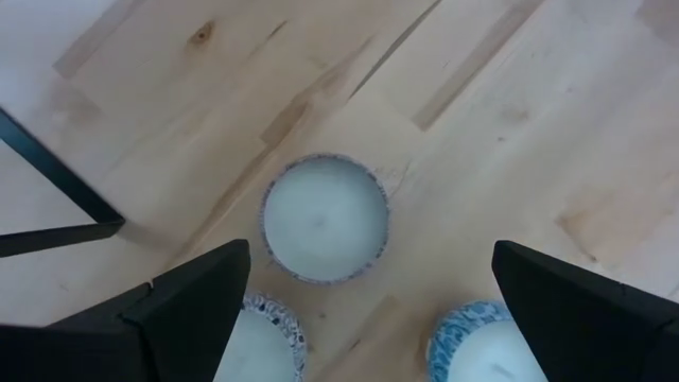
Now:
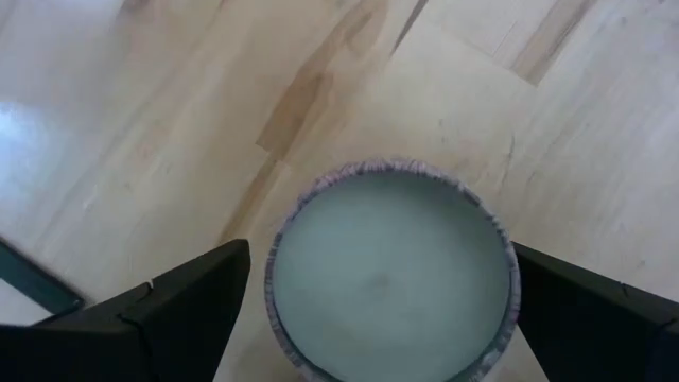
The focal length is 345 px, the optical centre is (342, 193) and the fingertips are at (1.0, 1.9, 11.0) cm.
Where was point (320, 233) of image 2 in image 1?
[293, 189]
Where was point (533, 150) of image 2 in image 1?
[419, 166]
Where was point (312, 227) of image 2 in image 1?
[289, 185]
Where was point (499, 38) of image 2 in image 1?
[408, 102]
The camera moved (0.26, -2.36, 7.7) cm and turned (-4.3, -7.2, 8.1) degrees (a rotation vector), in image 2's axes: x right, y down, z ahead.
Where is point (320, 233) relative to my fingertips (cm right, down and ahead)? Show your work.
In image 1: (293, 189)
Lens distortion: small
Without the rotation = (293, 189) rotated by (4.3, 7.2, -8.1) degrees = (335, 167)
Disparity in y = 167 - 233 = -66 px
Pixels from centre = 167 - 193 = -26 px
Depth = (focal length * move down - pixels from centre * move ahead) / disparity = (345 * (-2.36) - (-26) * 7.7) / (-66) = (-814.2 - (-200.2)) / (-66) = -614 / (-66) = 9.3 cm
Right of the camera = (x - centre x) * depth / focal length = (320 - 342) * 9.3 / 345 = -0.6 cm
Down from the camera = (y - centre y) * depth / focal length = (233 - 193) * 9.3 / 345 = 1.1 cm
From the fingertips = (right, down, depth) - fingertips = (-0.6, 1.1, 9.3) - (1.0, 1.9, 11.0) = (-1.6, -0.8, -1.7) cm
Between the fingers? maybe
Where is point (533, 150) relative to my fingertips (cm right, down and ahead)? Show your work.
In image 1: (419, 166)
Lens distortion: small
Without the rotation = (419, 166) rotated by (4.3, 7.2, -8.1) degrees = (460, 124)
Disparity in x = 460 - 533 = -73 px
Pixels from centre = 460 - 342 = 118 px
Depth = (focal length * move right - pixels from centre * move ahead) / disparity = (345 * 0.26 - 118 * 7.7) / (-73) = (89.7 - 908.6) / (-73) = -818.9 / (-73) = 11.2 cm
Right of the camera = (x - centre x) * depth / focal length = (533 - 342) * 11.2 / 345 = 6.2 cm
Down from the camera = (y - centre y) * depth / focal length = (150 - 193) * 11.2 / 345 = -1.4 cm
From the fingertips = (right, down, depth) - fingertips = (6.2, -1.4, 11.2) - (1.0, 1.9, 11.0) = (5.2, -3.3, 0.2) cm
Between the fingers? no
